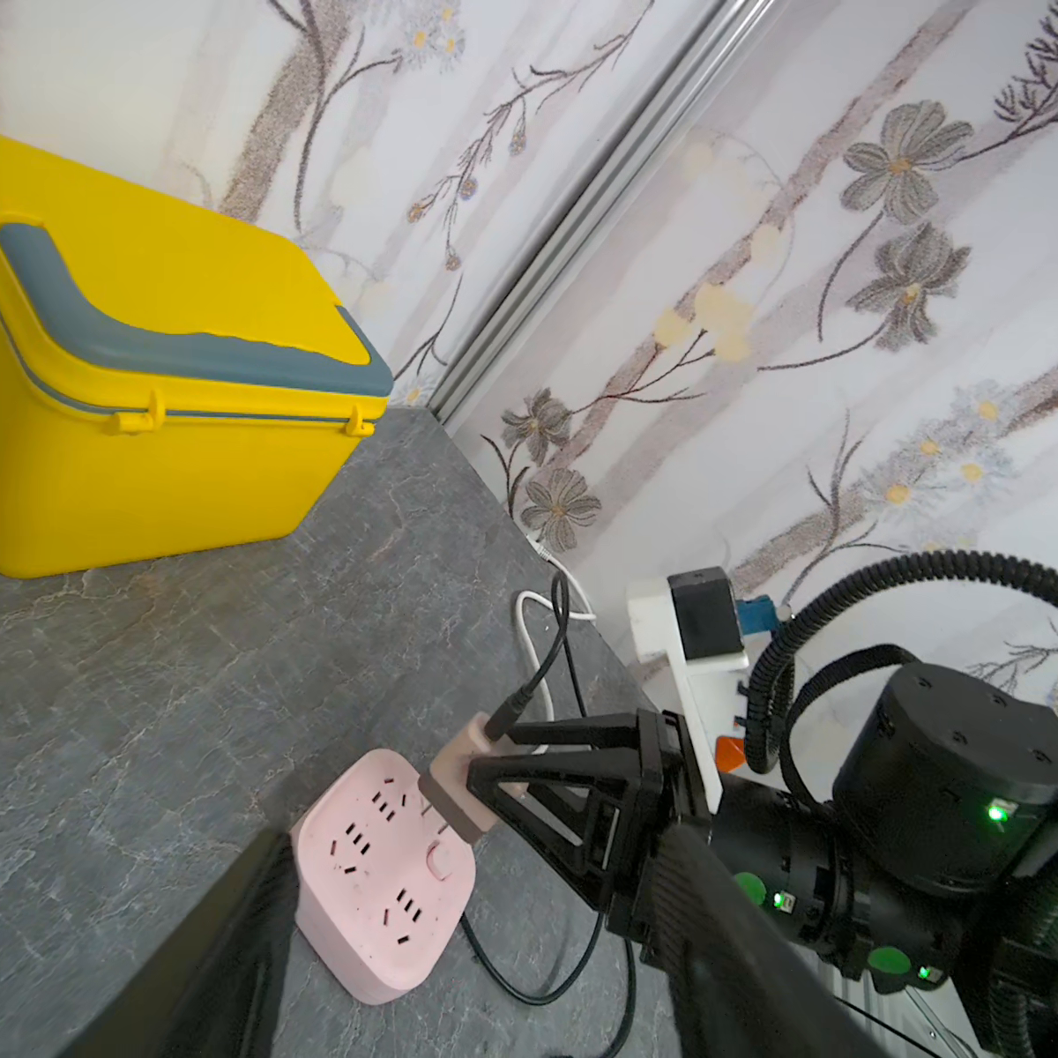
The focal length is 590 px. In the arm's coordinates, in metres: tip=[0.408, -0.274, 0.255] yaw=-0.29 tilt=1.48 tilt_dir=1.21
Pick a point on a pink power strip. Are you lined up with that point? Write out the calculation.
Pink power strip: at (386, 868)
Going straight down, the gripper lands: below the image
Gap right in the image ≈ 0.103 m
Gap up in the image ≈ 0.119 m
Image right, in the arm's axes = (cos(yaw), sin(yaw)) = (cos(-0.29), sin(-0.29)) = (0.958, -0.286)
Image up, in the arm's axes = (-sin(yaw), cos(yaw)) = (0.286, 0.958)
Move = gap right * image right + gap up * image up = 0.103 * (0.958, -0.286) + 0.119 * (0.286, 0.958) = (0.133, 0.085) m
New position = tip + move = (0.408, -0.274) + (0.133, 0.085) = (0.541, -0.189) m
Length of the move = sqrt(0.133^2 + 0.085^2) = 0.158 m
Lined up (within 0.02 m)? 0.158 >= 0.02, so no
